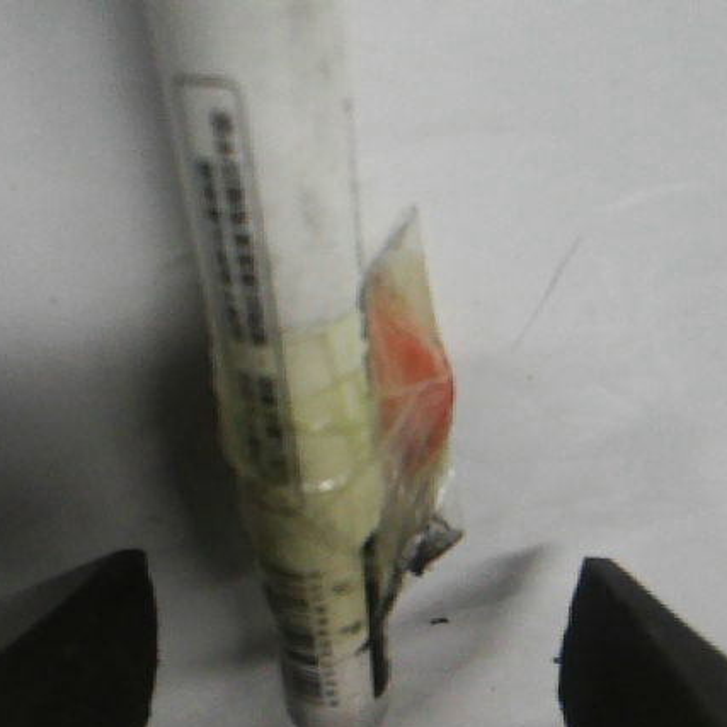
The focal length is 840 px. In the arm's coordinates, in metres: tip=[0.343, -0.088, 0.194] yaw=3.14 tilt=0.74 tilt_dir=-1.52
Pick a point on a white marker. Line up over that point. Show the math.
White marker: at (252, 68)
Spot straight below the gripper: (358, 613)
Offset right in the picture: about -0.007 m
Offset up in the picture: about 0.030 m
Picture right, in the arm's axes = (cos(yaw), sin(yaw)) = (cos(3.14), sin(3.14)) = (-1.000, 0.002)
Picture up, in the arm's axes = (-sin(yaw), cos(yaw)) = (-0.002, -1.000)
Move = offset right * picture right + offset up * picture up = -0.007 * (-1.000, 0.002) + 0.030 * (-0.002, -1.000) = (0.007, -0.030) m
Goal = tip + move = (0.343, -0.088) + (0.007, -0.030) = (0.350, -0.118) m
Distance to move = sqrt(0.007^2 + (-0.030)^2) = 0.031 m
Lined up already (within 0.02 m)? 0.031 >= 0.02, so no
